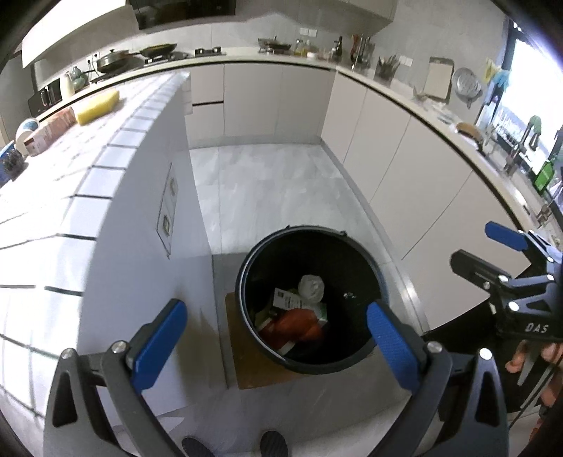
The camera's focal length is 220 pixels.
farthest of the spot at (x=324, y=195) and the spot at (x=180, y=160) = the spot at (x=324, y=195)
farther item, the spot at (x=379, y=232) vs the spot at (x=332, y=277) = the spot at (x=379, y=232)
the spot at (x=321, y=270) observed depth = 45 centimetres
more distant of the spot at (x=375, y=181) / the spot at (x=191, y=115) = the spot at (x=191, y=115)
